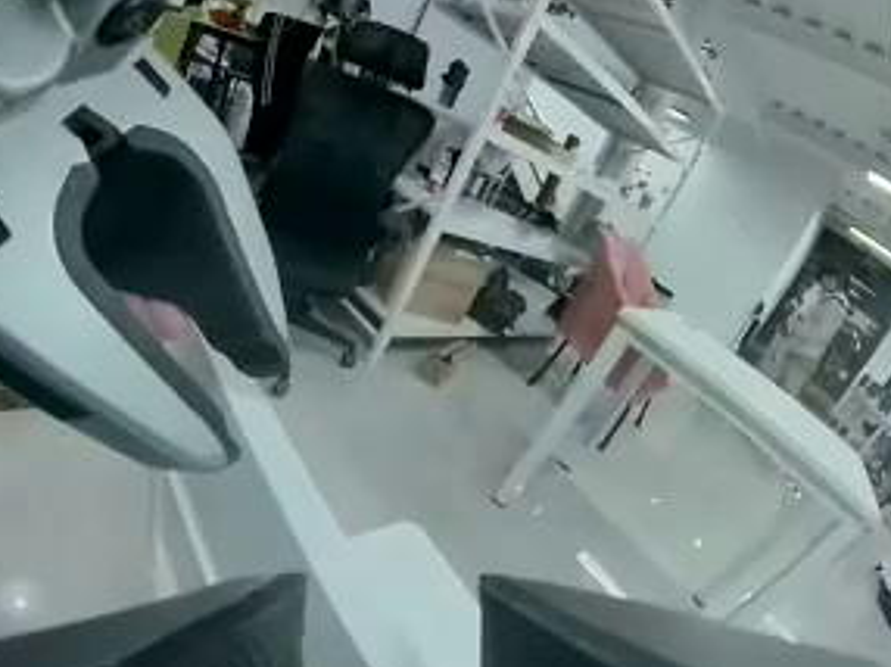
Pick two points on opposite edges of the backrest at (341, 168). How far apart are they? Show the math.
Real size ≈ 43.7 cm
Edges: (284, 145), (391, 188)
Size in the image = √((391 − 284)² + (188 − 145)²) = 115 px
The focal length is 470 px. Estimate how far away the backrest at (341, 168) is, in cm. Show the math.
Depth = focal length × real size ÷ size in the image = 470 × 43.7 ÷ 115 = 178.6 cm
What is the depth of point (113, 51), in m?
0.098
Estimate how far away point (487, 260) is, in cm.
203.2
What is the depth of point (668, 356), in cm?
110.1
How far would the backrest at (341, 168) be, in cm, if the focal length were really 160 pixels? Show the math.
Depth = focal length × real size ÷ size in the image = 160 × 43.7 ÷ 115 = 60.8 cm
